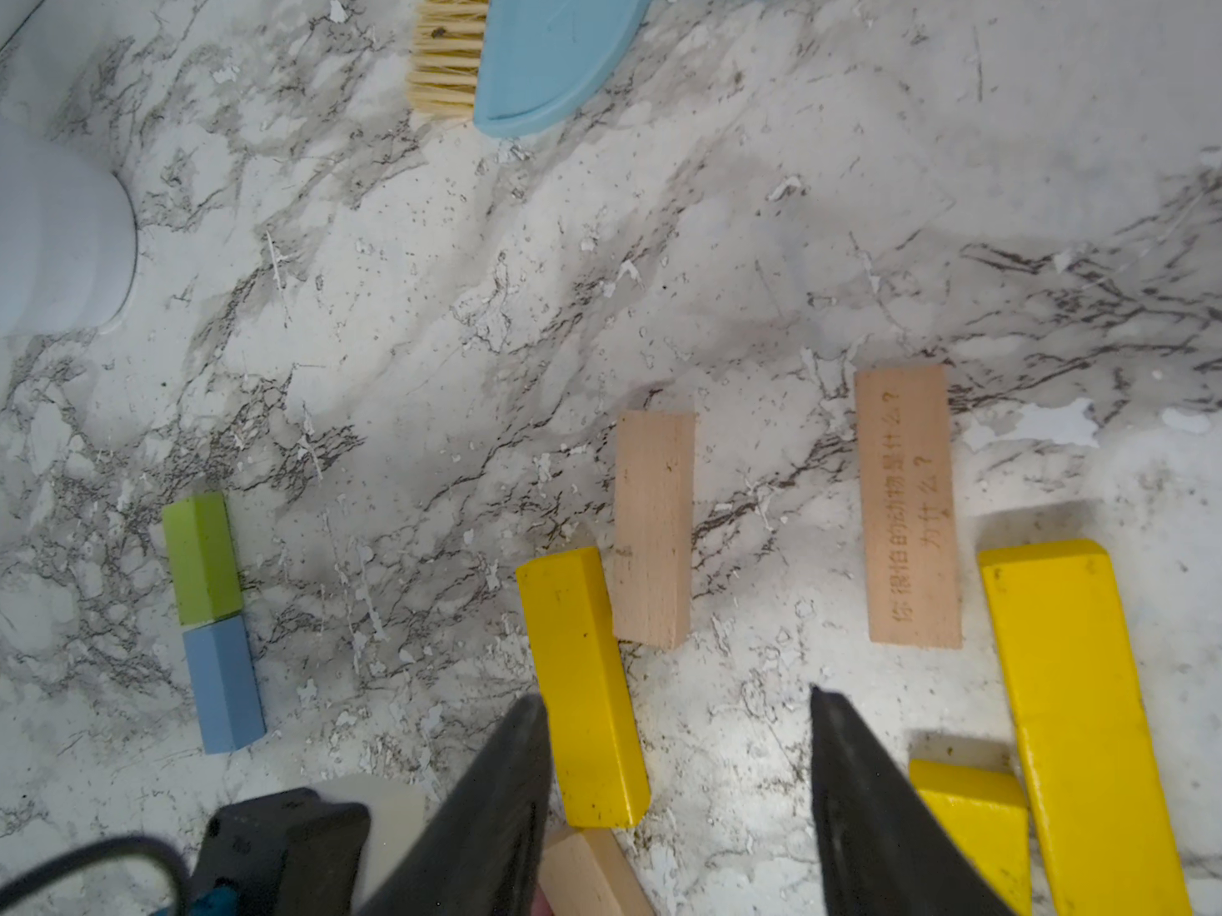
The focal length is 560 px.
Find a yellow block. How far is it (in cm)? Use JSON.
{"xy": [1102, 820], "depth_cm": 14.5}
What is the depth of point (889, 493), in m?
0.164
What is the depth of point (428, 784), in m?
0.252
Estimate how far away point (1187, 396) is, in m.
0.148
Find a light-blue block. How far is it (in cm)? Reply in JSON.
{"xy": [213, 643], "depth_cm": 28.1}
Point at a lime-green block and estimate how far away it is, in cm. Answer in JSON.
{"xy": [202, 560], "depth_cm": 28.3}
